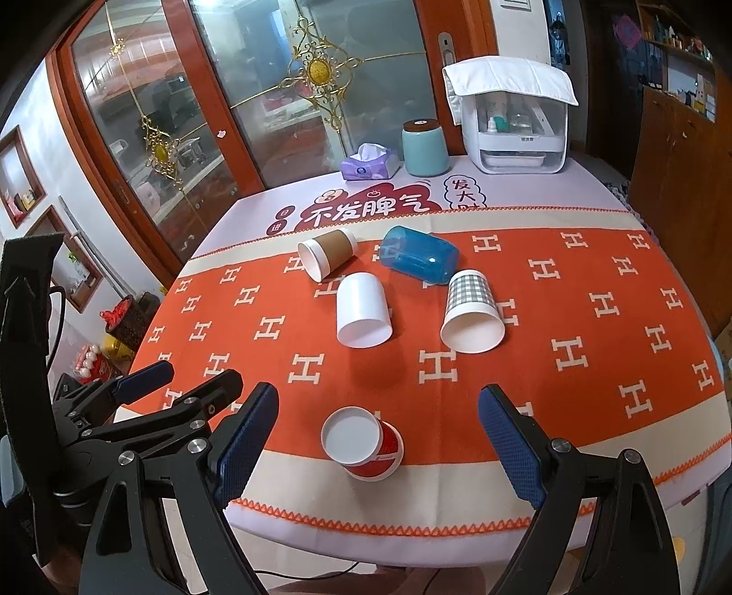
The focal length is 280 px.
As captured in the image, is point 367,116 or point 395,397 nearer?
point 395,397

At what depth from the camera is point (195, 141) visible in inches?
60.14

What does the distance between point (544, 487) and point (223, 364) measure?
0.47 metres

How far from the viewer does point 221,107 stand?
1.968 ft

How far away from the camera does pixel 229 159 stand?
0.75 meters

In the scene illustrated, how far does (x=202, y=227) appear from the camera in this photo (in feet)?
5.02

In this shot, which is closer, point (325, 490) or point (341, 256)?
point (325, 490)

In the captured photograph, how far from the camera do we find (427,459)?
269 millimetres

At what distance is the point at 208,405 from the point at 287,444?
0.727ft

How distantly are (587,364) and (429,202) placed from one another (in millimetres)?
446

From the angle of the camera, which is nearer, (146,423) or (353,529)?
(146,423)

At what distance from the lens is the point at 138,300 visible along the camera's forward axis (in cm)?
122.1

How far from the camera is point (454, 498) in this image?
236 millimetres

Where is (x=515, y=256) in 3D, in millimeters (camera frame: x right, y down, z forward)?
(228, -93, 418)

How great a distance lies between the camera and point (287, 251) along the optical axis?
22.22 inches

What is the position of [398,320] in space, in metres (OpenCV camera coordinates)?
(0.030, 0.010, 0.393)

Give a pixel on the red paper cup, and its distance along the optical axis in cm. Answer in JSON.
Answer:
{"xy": [364, 446], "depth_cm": 22.1}

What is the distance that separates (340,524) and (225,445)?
9.77 inches
